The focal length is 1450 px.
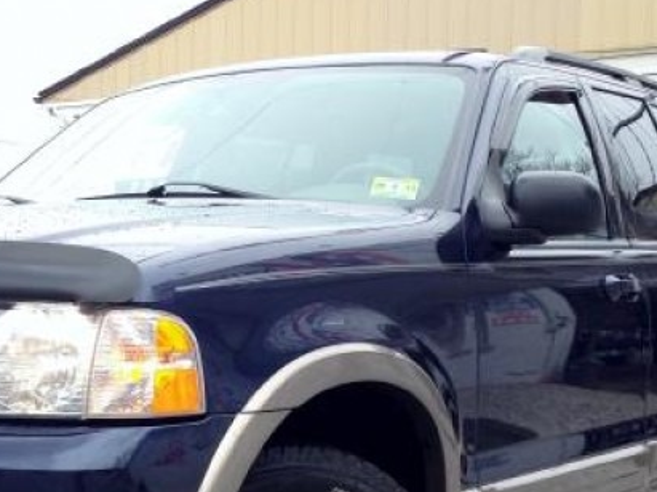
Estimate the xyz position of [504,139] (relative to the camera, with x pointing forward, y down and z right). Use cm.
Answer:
(397, -29, 47)

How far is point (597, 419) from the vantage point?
414cm

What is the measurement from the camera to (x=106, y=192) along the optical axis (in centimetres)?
404

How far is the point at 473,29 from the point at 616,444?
16538 mm

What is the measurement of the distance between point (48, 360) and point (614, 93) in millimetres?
2881

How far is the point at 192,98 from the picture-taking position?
14.6ft

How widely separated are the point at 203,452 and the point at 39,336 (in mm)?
377

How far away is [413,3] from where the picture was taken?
20747 mm

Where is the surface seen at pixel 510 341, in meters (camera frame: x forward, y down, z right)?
(3.70, 0.24, 0.46)

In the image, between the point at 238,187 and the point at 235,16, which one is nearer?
the point at 238,187

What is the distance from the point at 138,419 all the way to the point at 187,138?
1.69m

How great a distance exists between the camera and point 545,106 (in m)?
4.43

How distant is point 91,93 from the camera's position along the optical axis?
2362cm

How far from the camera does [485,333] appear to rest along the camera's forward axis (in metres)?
3.59

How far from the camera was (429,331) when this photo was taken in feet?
11.1

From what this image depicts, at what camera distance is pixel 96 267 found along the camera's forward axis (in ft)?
8.77

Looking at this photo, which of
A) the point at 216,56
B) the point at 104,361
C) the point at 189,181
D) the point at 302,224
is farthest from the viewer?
the point at 216,56

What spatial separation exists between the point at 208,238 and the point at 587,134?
6.46 ft

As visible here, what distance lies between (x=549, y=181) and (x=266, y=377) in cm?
107

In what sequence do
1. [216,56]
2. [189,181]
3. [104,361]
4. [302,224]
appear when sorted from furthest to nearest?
1. [216,56]
2. [189,181]
3. [302,224]
4. [104,361]

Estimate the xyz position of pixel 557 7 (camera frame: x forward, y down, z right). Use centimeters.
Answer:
(1994, -320, 305)

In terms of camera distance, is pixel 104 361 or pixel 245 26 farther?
pixel 245 26

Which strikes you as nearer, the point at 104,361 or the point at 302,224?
the point at 104,361
